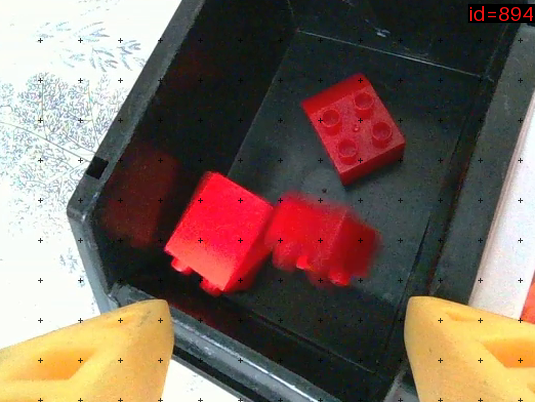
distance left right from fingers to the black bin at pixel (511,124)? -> 6.0 cm to the right, approximately.
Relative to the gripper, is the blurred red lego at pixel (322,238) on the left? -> no
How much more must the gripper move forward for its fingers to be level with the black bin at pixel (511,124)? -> Estimated 3.1 cm.
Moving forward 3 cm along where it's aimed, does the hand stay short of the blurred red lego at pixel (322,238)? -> yes
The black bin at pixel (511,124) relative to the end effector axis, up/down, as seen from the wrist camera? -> 3.7 cm up in the tool frame.
